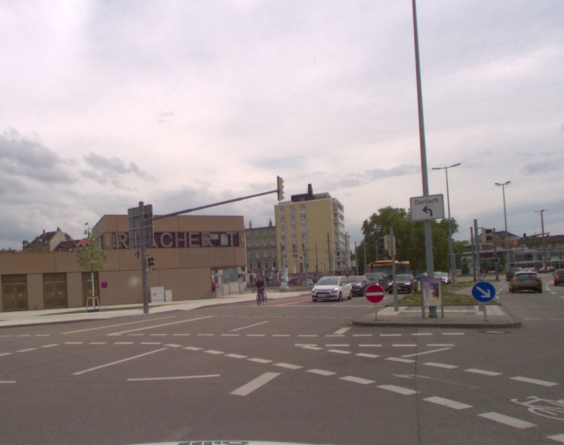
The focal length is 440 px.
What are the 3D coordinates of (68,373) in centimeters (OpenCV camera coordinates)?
(-363, 250, 675)

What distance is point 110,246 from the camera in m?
34.8

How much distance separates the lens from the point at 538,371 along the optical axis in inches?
278

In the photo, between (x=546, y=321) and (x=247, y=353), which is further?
(x=546, y=321)

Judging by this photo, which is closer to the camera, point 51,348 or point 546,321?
point 51,348

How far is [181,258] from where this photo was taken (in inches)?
1493

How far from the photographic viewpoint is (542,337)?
422 inches

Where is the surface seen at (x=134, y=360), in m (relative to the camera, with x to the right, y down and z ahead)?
(-2.86, 2.60, 7.88)

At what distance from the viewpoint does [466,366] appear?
7.41m

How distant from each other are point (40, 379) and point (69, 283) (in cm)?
2965

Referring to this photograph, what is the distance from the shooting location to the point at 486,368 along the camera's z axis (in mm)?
7309

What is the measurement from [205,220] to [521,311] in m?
27.1

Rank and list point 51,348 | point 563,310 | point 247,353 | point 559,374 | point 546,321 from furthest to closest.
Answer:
point 563,310 > point 546,321 > point 51,348 > point 247,353 > point 559,374

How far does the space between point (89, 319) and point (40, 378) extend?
544 inches

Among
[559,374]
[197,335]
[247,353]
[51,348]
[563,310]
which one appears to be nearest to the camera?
[559,374]

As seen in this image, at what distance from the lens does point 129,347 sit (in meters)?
9.53

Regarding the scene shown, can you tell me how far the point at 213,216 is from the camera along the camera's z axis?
40.1 metres

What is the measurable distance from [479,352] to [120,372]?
6578mm

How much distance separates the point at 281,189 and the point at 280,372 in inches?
602

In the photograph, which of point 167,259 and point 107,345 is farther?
point 167,259

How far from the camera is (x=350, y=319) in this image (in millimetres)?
15988

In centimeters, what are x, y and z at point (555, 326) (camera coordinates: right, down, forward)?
(704, 279, 1284)

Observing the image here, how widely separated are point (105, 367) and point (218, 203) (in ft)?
50.6
